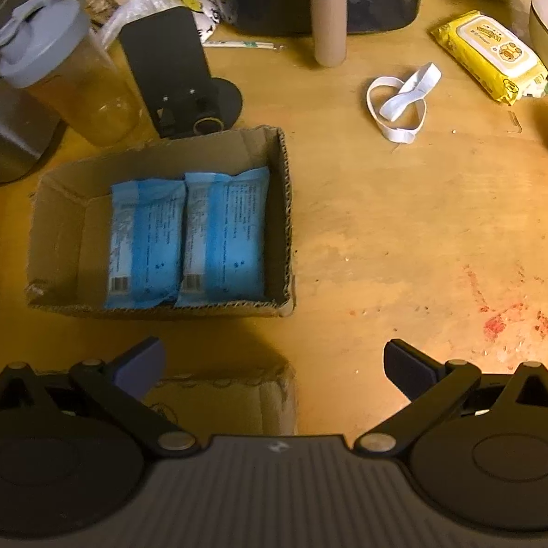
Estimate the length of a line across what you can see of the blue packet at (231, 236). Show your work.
Actual span ≈ 6.5 cm
Edges: (185, 235), (263, 238)
Span in pixels = √((263 − 185)² + (238 − 235)²) = 78 px
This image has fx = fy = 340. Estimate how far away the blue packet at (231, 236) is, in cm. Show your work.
Depth = focal length × actual span / span in pixels = 340 × 6.5 / 78 = 28.3 cm
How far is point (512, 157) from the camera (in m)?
0.29
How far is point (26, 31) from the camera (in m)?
0.16
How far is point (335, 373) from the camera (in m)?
0.27
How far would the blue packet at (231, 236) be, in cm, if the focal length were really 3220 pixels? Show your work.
Depth = focal length × actual span / span in pixels = 3220 × 6.5 / 78 = 268.3 cm
